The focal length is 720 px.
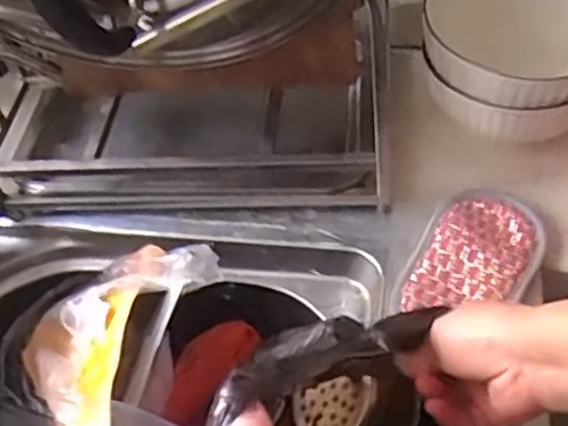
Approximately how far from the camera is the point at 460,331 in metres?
0.40

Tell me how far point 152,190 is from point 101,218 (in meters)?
0.05

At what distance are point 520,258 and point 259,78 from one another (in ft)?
0.81

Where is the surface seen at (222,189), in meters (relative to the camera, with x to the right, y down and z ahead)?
(-0.050, -0.019, 0.590)

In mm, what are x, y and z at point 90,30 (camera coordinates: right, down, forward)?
(-107, -102, 402)

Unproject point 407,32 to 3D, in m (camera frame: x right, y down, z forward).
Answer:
(0.120, -0.176, 0.689)

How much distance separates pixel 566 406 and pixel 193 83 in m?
0.37

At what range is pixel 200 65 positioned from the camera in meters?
0.56

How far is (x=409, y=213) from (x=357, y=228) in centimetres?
4.5

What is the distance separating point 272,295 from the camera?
587 millimetres

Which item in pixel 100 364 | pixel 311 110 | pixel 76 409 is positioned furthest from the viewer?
pixel 311 110

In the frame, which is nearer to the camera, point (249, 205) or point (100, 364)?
point (100, 364)

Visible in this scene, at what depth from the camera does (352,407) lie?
42.5 centimetres

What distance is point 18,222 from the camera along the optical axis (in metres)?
0.61

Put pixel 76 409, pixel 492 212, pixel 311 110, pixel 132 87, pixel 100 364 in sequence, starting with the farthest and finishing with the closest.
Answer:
pixel 311 110, pixel 132 87, pixel 492 212, pixel 100 364, pixel 76 409

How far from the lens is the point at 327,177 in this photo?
1.867ft

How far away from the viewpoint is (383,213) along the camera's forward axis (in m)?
0.58

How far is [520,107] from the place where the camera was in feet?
1.74

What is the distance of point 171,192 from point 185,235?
0.04 meters

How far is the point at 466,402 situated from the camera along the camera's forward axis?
428 mm

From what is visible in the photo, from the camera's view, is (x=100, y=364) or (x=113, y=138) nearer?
(x=100, y=364)

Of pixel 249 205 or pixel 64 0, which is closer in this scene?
pixel 64 0

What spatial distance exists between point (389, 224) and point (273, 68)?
6.10 inches
